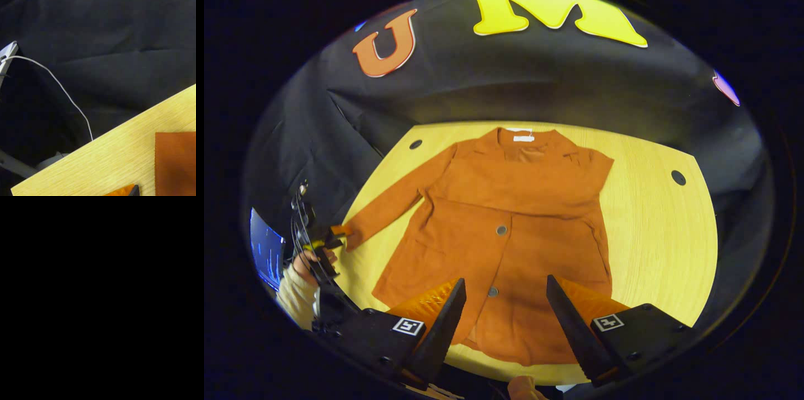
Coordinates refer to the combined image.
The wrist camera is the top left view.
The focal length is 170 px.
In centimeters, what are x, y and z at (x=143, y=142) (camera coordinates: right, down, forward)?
(4.7, 5.4, 17.1)

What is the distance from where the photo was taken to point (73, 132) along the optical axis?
0.884 meters

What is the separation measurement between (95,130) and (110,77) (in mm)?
359

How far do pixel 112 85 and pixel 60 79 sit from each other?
20.6cm

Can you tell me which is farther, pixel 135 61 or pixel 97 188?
pixel 135 61

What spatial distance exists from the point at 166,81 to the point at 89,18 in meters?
0.387

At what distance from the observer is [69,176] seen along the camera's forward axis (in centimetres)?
17.3

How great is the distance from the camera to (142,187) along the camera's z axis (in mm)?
137

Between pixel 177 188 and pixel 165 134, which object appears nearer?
pixel 177 188

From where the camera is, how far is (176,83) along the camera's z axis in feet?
1.964

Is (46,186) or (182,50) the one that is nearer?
(46,186)

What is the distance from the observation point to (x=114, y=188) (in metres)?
0.147

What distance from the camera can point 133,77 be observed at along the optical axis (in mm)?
605

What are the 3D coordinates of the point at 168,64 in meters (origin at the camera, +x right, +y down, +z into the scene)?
(0.234, -0.136, 0.547)

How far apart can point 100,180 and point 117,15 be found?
1.523ft

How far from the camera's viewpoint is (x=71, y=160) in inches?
7.37

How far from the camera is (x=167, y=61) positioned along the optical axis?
0.537 m
